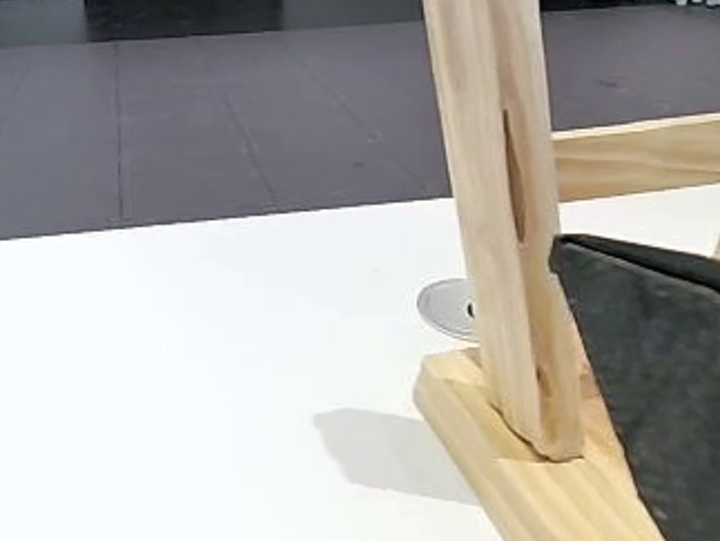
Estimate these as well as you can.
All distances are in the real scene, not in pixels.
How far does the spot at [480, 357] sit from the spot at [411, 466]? The distance is about 0.069 m.
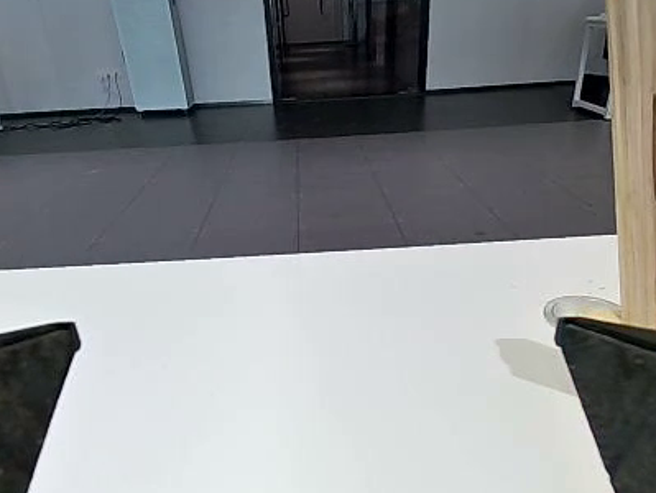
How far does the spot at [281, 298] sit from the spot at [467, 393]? The distance is about 0.190 m.
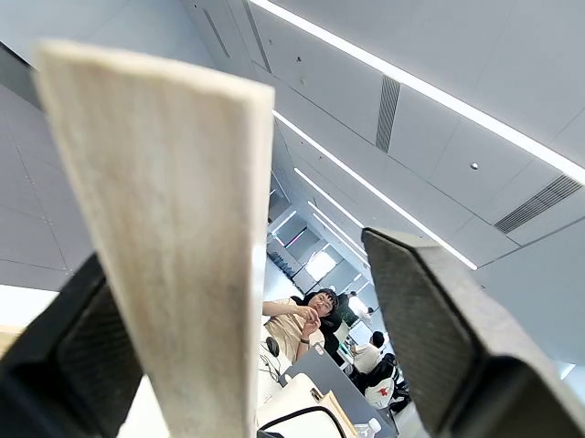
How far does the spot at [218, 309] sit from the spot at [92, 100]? The distance is about 0.042 m.
